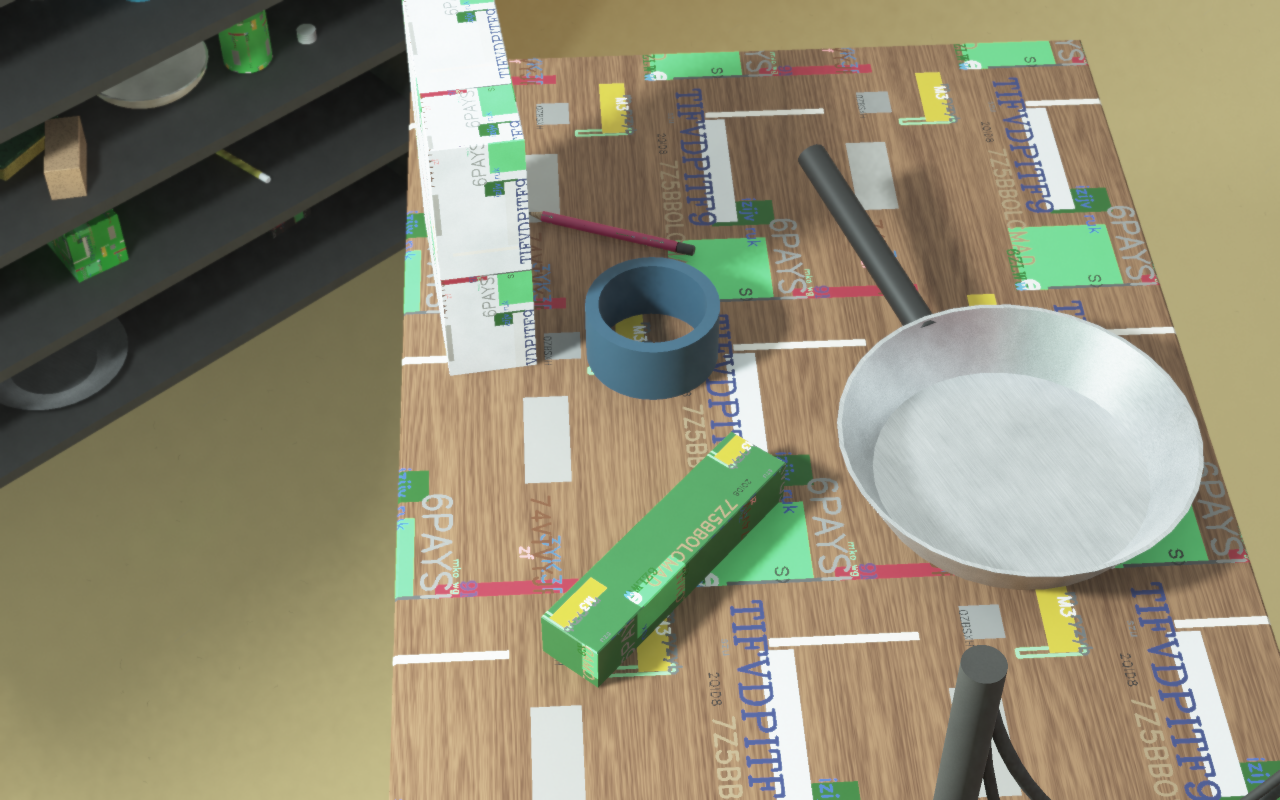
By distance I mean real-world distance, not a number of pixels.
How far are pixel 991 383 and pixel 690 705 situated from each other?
343 mm

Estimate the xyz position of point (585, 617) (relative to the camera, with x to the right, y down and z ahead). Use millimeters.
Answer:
(-34, 134, 1262)

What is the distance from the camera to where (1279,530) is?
2.532 meters

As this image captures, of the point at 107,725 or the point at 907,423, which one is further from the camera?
the point at 107,725

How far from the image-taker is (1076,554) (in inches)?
52.63

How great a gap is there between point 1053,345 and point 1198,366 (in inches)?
53.67

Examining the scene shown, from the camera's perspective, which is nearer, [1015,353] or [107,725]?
[1015,353]

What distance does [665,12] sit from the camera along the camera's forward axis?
3.241 metres

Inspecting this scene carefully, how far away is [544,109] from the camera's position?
164.9 cm

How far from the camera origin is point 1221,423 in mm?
2652

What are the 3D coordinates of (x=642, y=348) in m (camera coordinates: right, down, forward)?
(0.002, -0.035, 1.402)

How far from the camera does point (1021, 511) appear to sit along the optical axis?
1.361 meters

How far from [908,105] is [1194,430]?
0.421 meters

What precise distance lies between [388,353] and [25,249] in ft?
1.735

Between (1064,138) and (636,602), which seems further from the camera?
(1064,138)

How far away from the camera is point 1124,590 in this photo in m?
1.322

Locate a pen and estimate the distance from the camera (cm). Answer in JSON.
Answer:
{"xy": [615, 232], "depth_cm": 154.0}

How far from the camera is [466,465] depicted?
1394mm
